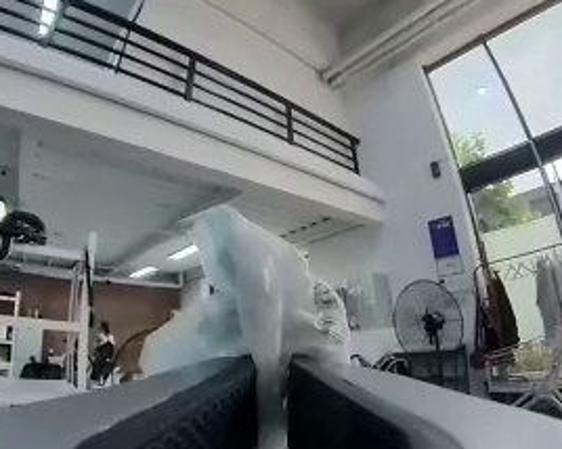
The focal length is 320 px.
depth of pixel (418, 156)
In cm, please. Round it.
Maybe 276 cm.
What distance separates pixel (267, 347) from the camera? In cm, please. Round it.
Roughly 10 cm from the viewpoint.
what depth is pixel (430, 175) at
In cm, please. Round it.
That's 264 cm.
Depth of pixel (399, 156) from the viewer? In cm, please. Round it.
It's roughly 291 cm from the lens.
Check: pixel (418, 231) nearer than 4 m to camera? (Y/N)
Y
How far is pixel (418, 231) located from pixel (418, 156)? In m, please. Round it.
Just about 0.71 m.
